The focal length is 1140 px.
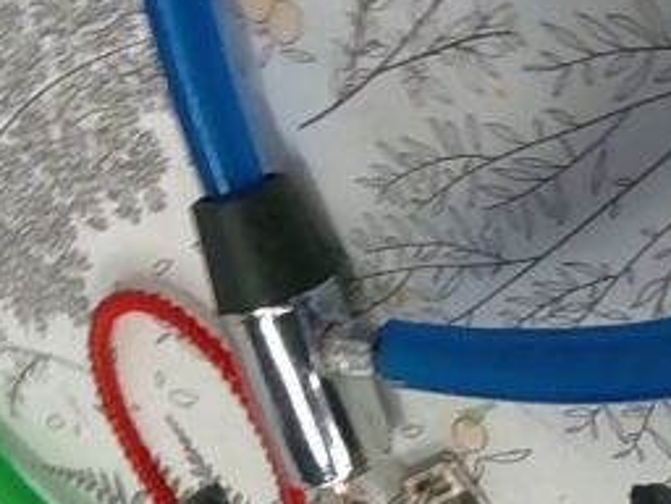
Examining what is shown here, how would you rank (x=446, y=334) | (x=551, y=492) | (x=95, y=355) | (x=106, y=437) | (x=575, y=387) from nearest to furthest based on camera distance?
1. (x=575, y=387)
2. (x=446, y=334)
3. (x=551, y=492)
4. (x=95, y=355)
5. (x=106, y=437)

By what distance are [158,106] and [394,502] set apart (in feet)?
0.32

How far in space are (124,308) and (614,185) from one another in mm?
131

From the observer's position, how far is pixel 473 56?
0.635 feet

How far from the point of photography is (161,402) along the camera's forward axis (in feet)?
0.94

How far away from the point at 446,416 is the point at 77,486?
0.14m

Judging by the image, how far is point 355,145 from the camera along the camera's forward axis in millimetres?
217

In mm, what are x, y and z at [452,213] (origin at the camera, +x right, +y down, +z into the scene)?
(22, -7, 209)

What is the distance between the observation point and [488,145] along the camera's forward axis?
198 mm

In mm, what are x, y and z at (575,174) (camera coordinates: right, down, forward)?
(40, -13, 189)

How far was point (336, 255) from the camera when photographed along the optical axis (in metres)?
0.23

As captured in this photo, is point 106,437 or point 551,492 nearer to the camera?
point 551,492

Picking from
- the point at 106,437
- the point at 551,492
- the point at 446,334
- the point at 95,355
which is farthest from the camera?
the point at 106,437

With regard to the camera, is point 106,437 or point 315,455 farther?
point 106,437

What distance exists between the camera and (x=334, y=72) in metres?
0.21

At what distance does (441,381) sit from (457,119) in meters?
0.05

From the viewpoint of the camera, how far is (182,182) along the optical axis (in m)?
0.25

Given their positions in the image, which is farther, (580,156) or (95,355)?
(95,355)

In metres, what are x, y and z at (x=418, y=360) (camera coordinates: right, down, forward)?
(0.015, 0.020, 0.201)

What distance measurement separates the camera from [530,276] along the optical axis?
0.20 meters

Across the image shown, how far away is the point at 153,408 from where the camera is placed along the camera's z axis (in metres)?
0.29
